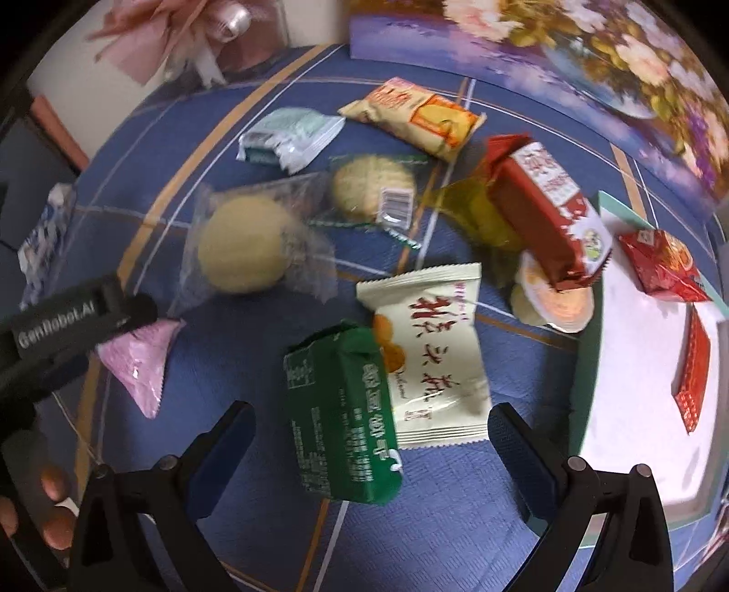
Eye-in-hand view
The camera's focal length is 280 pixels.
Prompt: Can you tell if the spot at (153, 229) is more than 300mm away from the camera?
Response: no

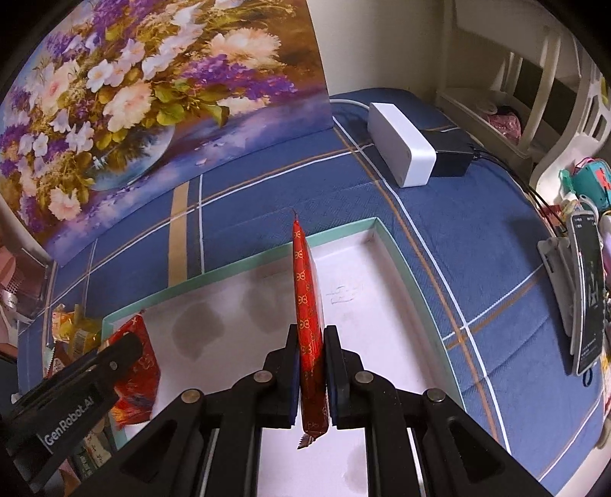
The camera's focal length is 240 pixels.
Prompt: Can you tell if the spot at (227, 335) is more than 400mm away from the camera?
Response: no

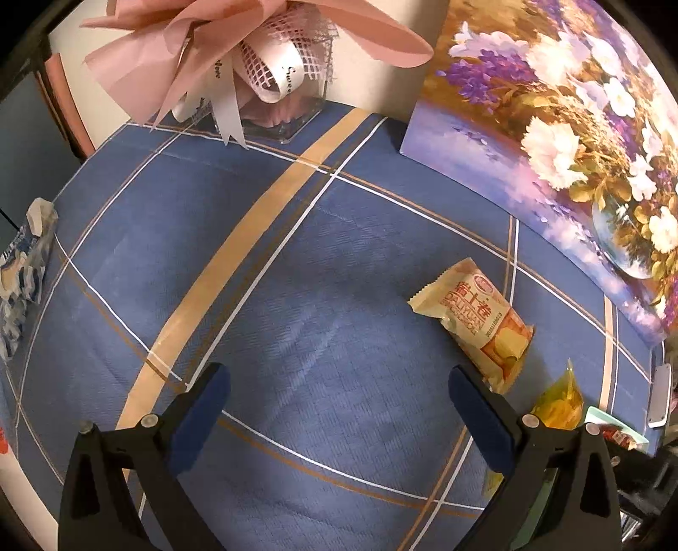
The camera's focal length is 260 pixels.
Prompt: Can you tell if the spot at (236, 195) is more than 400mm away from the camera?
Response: no

